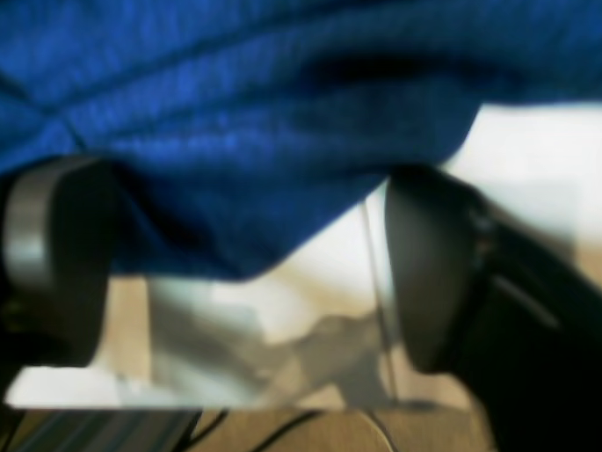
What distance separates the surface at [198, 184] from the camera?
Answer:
100 millimetres
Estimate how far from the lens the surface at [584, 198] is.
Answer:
104 millimetres
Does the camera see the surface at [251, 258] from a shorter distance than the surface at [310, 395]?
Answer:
yes
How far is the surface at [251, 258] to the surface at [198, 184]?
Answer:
21 millimetres
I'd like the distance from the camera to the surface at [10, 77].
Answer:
100 millimetres
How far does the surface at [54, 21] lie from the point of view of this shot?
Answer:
95 millimetres
